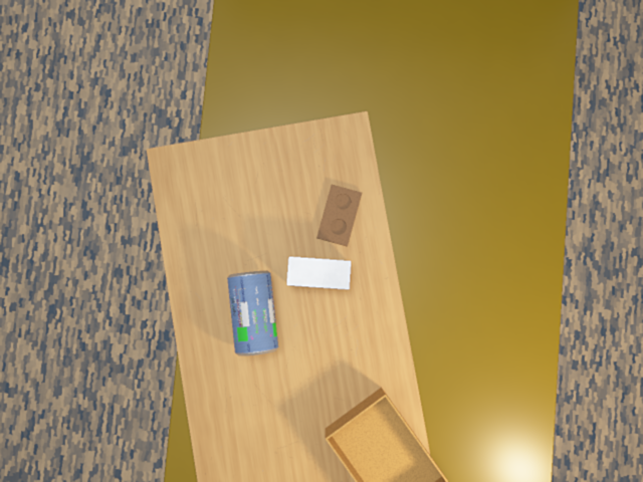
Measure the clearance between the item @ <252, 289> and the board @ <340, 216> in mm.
91
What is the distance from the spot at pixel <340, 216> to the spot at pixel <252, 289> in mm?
182
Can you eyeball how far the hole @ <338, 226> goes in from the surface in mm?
5
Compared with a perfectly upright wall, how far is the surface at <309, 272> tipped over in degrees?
90
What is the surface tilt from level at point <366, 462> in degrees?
0
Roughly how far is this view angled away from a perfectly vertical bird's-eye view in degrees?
4
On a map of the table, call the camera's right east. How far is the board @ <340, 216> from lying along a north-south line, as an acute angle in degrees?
15
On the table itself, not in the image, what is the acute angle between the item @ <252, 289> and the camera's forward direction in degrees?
6
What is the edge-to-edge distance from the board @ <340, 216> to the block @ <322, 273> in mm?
25
